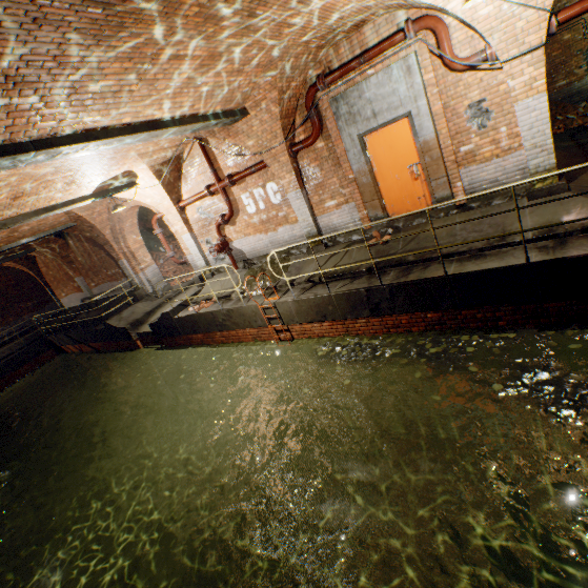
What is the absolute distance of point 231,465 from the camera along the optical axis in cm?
1135

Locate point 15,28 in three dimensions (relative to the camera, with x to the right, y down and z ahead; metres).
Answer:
(-2.34, -2.23, 2.74)

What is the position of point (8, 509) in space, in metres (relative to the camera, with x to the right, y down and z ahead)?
(-12.34, 9.30, 14.68)

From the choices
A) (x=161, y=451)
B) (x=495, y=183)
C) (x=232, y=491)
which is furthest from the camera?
(x=161, y=451)

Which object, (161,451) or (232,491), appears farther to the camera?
(161,451)

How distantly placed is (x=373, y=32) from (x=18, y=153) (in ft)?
22.0

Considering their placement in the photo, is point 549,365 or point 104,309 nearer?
point 549,365

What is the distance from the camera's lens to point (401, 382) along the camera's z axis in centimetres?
803

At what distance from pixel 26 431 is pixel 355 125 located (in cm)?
2143

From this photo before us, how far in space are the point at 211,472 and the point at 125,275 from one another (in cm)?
980

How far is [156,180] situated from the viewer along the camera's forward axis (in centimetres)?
1048

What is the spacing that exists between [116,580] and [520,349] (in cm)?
1188

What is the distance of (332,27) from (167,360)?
1224 cm

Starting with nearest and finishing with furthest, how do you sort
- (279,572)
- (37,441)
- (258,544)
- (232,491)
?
1. (279,572)
2. (258,544)
3. (232,491)
4. (37,441)

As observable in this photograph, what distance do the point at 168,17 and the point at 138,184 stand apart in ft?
26.3

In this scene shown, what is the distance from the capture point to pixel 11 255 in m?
15.7

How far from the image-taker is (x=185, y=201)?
11.4 m

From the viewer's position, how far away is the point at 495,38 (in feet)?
18.5

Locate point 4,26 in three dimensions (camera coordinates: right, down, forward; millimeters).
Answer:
(-2370, -2191, 2667)

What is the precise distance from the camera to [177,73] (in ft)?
15.6

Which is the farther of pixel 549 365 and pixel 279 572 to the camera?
pixel 279 572

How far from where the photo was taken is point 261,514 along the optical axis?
9495 millimetres

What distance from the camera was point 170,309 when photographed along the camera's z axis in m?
11.4
